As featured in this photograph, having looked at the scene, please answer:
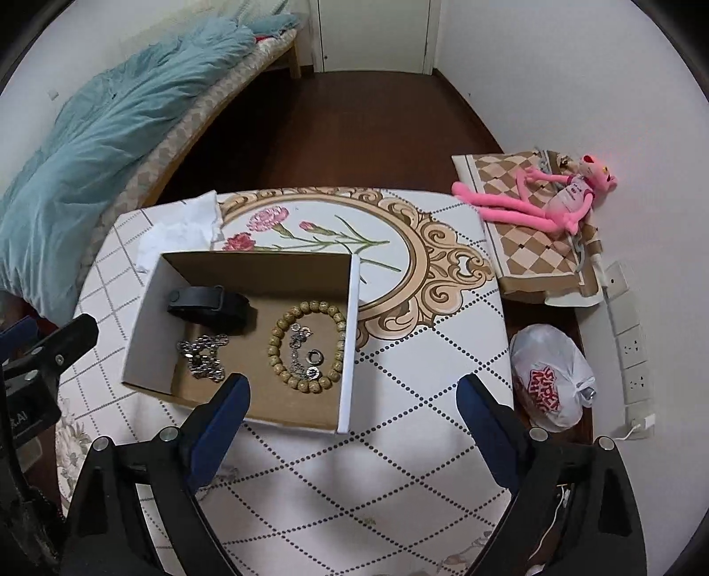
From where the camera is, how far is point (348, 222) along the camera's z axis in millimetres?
293

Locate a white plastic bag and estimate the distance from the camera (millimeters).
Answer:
[550,383], 449 millimeters

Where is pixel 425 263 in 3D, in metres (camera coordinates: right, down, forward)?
(0.074, -0.039, 0.269)

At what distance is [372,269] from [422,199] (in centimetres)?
12.1

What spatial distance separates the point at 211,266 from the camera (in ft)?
0.694

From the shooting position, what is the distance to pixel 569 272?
0.512 meters

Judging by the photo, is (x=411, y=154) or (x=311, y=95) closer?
(x=411, y=154)

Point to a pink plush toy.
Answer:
(545, 200)

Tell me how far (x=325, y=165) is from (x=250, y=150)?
41.6 centimetres

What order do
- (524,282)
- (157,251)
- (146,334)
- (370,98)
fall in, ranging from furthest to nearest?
(370,98) > (524,282) > (157,251) > (146,334)

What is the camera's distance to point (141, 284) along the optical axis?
26.7cm

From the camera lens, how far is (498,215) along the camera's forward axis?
1.910ft

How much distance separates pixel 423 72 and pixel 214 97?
1.857 meters

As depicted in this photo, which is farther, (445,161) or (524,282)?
(445,161)

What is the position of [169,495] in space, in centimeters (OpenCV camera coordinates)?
(-4.5, 4.7, 4.3)

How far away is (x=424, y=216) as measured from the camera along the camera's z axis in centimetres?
29.7

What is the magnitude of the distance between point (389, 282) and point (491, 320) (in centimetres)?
10.8

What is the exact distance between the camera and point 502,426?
0.236 ft

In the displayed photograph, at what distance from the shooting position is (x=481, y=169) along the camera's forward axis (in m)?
0.661
